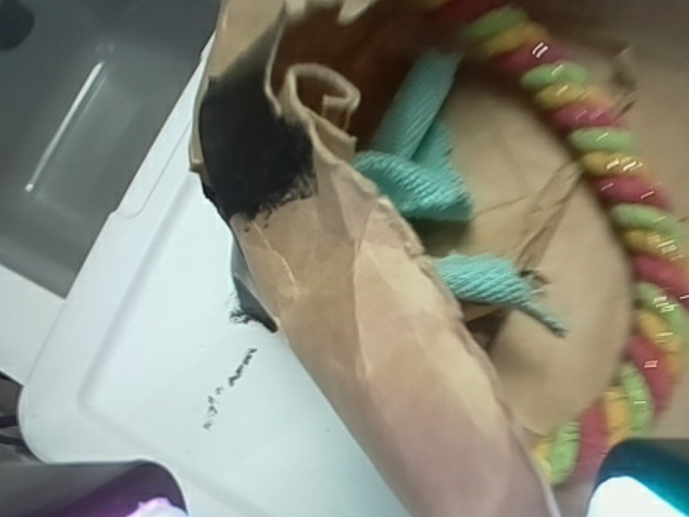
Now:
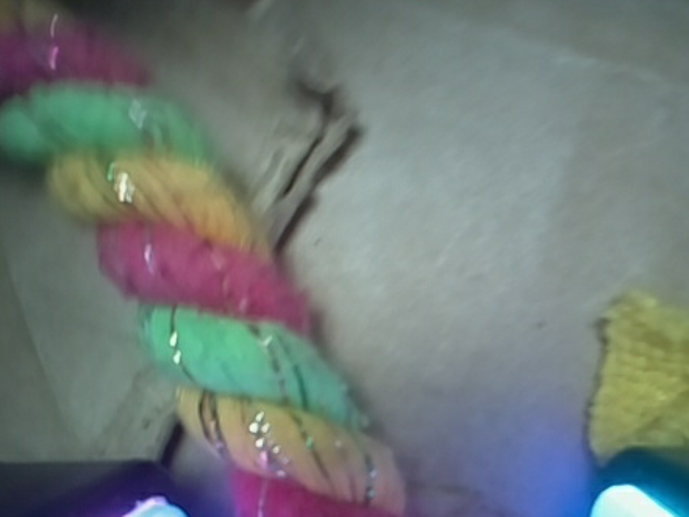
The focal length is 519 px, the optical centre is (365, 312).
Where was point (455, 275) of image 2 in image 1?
[664, 142]
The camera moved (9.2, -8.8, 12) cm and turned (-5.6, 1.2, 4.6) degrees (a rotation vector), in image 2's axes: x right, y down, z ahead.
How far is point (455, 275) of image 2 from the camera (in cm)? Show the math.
Same point in image 1: (664, 142)
Lens distortion: too large to triangulate
Depth by eye ≈ 6.6 cm
